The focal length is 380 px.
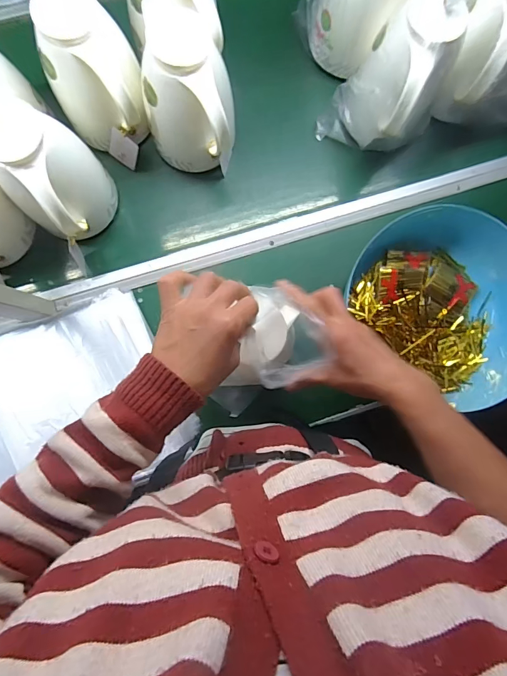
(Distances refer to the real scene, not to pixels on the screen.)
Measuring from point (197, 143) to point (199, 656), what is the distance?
680 millimetres

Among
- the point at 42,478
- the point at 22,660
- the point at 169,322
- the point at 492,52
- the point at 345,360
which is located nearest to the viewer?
the point at 22,660

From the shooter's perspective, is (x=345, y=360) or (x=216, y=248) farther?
(x=216, y=248)

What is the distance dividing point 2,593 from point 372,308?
0.640 meters

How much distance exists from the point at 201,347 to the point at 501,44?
2.202 feet

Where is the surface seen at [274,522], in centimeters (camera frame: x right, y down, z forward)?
(1.5, 13.0, 26.5)

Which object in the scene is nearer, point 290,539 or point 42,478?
point 290,539

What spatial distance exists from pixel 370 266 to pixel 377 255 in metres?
0.024

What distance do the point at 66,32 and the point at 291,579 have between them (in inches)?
26.63

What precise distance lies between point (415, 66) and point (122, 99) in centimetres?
43.4

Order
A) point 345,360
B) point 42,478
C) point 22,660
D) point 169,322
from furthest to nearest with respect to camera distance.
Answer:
point 345,360
point 169,322
point 42,478
point 22,660

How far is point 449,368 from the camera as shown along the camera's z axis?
69.5 cm

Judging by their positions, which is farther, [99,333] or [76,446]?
[99,333]

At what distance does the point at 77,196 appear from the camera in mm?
627

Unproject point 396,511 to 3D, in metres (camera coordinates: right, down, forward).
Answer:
(0.100, 0.122, 0.265)

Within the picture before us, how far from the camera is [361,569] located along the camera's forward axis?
227mm

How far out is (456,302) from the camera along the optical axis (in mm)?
710

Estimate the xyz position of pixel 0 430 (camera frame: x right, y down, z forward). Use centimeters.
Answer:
(-44.5, 16.4, 66.6)

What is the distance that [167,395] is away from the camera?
331mm

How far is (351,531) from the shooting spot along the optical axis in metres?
0.250

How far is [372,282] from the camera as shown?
716 mm

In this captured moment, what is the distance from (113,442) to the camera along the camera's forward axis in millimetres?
315

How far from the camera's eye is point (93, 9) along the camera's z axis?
526 mm
